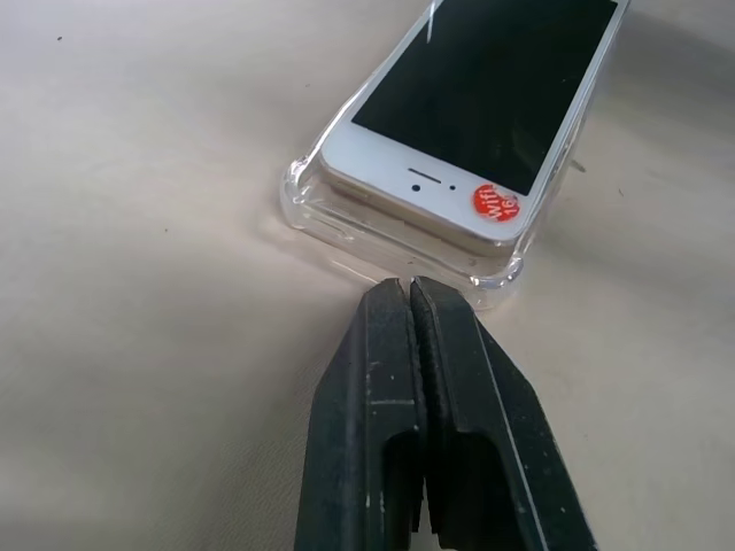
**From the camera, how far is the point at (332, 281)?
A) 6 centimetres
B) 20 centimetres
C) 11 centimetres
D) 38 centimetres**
C

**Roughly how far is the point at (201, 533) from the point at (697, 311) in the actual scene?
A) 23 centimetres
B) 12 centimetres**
B

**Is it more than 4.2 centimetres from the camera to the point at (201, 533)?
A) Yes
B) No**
A

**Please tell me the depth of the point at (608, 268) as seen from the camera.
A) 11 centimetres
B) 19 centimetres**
A

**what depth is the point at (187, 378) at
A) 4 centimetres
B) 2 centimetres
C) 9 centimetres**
C

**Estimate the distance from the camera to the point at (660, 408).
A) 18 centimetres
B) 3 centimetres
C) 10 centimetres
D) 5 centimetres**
C

